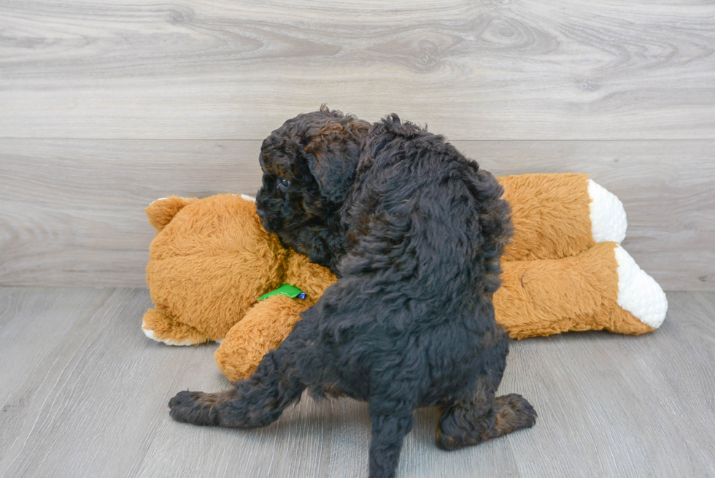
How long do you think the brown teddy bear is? About 44.4cm, I think.
